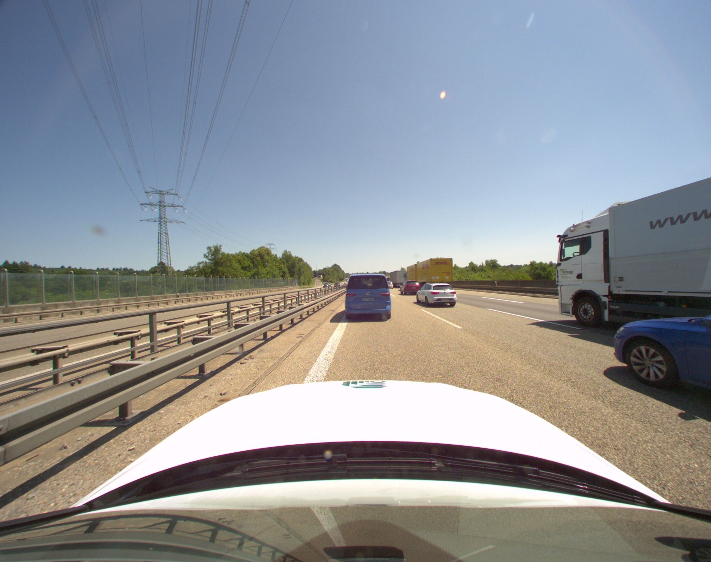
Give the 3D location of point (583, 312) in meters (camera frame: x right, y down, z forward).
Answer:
(7.42, 1.09, 8.85)

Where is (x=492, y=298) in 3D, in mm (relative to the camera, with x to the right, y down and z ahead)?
(10841, 1522, 21787)

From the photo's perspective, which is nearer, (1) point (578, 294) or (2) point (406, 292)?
(1) point (578, 294)

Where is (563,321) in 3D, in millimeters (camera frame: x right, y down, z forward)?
(7244, 1491, 9512)

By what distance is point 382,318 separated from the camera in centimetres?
1100

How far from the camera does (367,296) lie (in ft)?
34.2

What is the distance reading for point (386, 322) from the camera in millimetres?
10036

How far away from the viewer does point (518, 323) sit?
935cm

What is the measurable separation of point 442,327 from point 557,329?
3428 millimetres

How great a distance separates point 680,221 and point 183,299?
40.6 m

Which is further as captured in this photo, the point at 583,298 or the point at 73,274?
the point at 73,274

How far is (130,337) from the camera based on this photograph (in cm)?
547

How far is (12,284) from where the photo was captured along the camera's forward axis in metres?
18.3

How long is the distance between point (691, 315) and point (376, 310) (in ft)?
25.6

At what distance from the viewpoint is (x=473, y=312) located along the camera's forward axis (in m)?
12.6

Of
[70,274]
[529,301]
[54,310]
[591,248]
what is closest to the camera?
[591,248]

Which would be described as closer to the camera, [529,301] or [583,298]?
[583,298]

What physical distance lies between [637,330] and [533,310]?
10110mm

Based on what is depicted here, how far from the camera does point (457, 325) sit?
915 cm

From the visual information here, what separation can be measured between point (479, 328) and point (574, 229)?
194 inches

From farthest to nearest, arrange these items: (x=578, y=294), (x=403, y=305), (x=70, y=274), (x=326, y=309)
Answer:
1. (x=70, y=274)
2. (x=403, y=305)
3. (x=326, y=309)
4. (x=578, y=294)

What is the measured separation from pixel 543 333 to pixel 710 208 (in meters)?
4.11

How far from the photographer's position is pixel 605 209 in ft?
27.5
